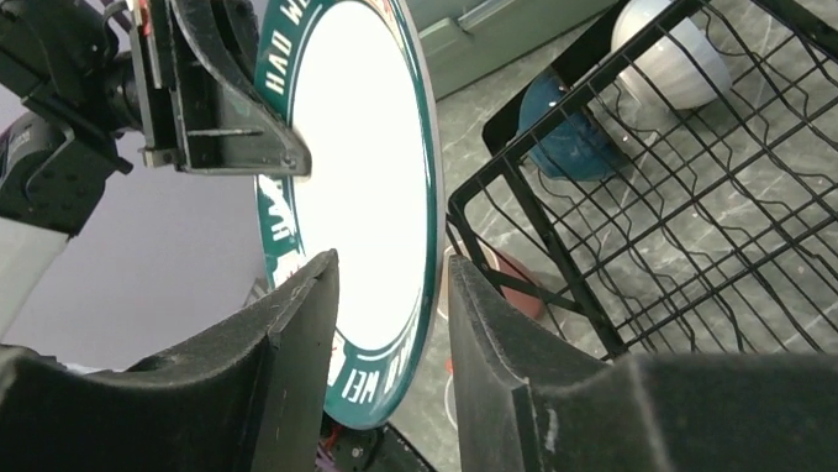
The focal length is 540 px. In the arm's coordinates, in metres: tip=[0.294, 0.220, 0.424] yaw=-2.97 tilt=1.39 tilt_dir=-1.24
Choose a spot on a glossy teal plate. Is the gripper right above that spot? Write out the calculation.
Glossy teal plate: at (342, 73)
Spot straight below the gripper: (750, 390)
Error right in the picture ≈ -0.048 m
Error up in the picture ≈ 0.104 m
Picture right, in the arm's axes = (cos(yaw), sin(yaw)) = (cos(-2.97), sin(-2.97)) = (-0.985, -0.171)
Picture up, in the arm's axes = (-sin(yaw), cos(yaw)) = (0.171, -0.985)
Move = error right * picture right + error up * picture up = -0.048 * (-0.985, -0.171) + 0.104 * (0.171, -0.985) = (0.065, -0.094) m
New position = tip + move = (0.294, 0.220) + (0.065, -0.094) = (0.359, 0.126) m
Distance to move = sqrt(0.065^2 + (-0.094)^2) = 0.114 m
Lined up (within 0.02 m)? 0.114 >= 0.02, so no
